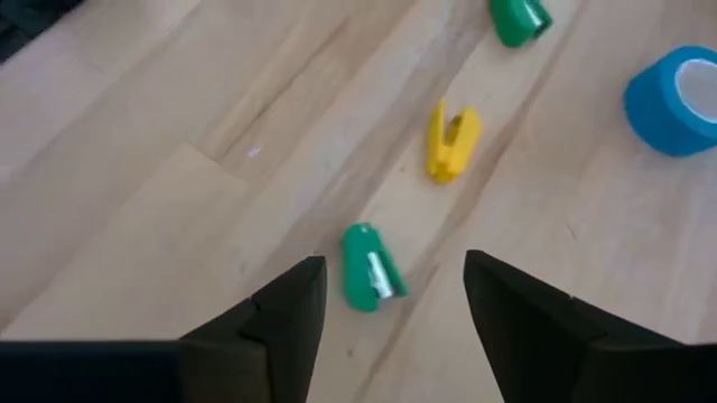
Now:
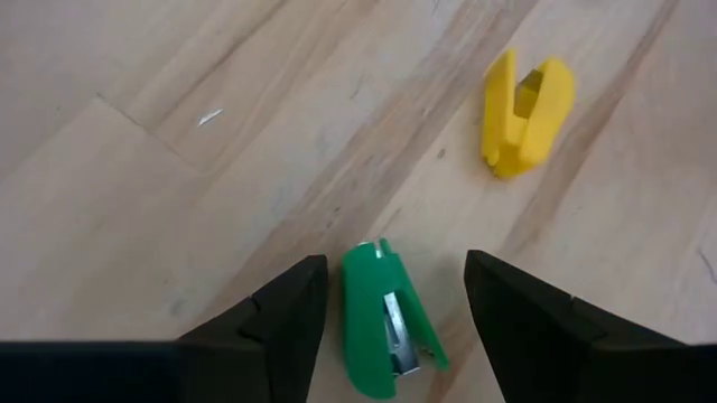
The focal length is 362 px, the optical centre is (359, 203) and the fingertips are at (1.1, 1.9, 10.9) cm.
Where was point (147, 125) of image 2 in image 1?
[216, 158]
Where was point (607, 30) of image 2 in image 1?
[508, 85]
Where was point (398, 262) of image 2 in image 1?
[378, 235]
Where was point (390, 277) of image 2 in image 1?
[373, 244]
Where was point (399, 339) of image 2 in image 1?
[378, 279]
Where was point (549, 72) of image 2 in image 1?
[466, 116]
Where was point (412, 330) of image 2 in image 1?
[387, 274]
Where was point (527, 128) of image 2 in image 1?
[451, 152]
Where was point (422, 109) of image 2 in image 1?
[390, 139]
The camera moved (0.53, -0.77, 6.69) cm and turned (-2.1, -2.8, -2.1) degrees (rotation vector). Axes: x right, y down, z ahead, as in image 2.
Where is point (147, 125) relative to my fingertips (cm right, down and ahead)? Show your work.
Match in image 1: (216, 158)
Lens distortion: small
Corrected for the turn = (216, 158) rotated by (2.1, 2.8, 2.1) degrees = (237, 141)
Disparity in x = 237 - 147 = 90 px
Pixels from centre = 237 - 359 = -122 px
Depth = (focal length × move right - pixels from centre × move ahead) / disparity = (362 × 0.53 - (-122) × 6.69) / 90 = (191.86 - (-816.18)) / 90 = 1008.04 / 90 = 11.2 cm
Right of the camera = (x - centre x) × depth / focal length = (147 - 359) × 11.2 / 362 = -6.6 cm
Down from the camera = (y - centre y) × depth / focal length = (125 - 203) × 11.2 / 362 = -2.4 cm
Offset = (right, down, depth) - fingertips = (-6.6, -2.4, 11.2) - (1.1, 1.9, 10.9) = (-7.7, -4.3, 0.3) cm
If I closed now, would that point be between the fingertips? no
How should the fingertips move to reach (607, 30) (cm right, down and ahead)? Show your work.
Match in image 1: (508, 85)
Lens distortion: small
Corrected for the turn = (508, 85) rotated by (2.1, 2.8, 2.1) degrees = (536, 73)
Disparity in x = 536 - 607 = -71 px
Pixels from centre = 536 - 359 = 177 px
Depth = (focal length × move right - pixels from centre × move ahead) / disparity = (362 × 0.53 - 177 × 6.69) / (-71) = (191.86 - 1184.13) / (-71) = -992.27 / (-71) = 14.0 cm
Right of the camera ≈ 9.8 cm
Down from the camera ≈ -6.7 cm
Offset = (right, down, depth) - fingertips = (9.8, -6.7, 14.0) - (1.1, 1.9, 10.9) = (8.7, -8.6, 3.1) cm
If I closed now, would that point be between the fingertips? no
